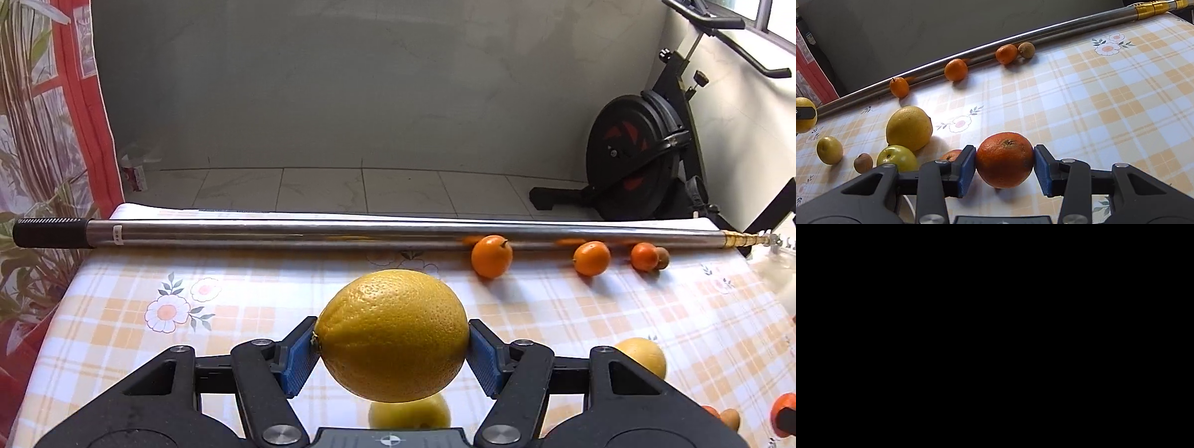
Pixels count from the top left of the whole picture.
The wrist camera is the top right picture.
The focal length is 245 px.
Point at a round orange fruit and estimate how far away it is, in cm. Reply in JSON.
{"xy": [1004, 159], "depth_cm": 11.3}
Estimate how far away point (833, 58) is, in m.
1.392
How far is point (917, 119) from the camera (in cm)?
26.7
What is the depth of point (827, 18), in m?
1.238
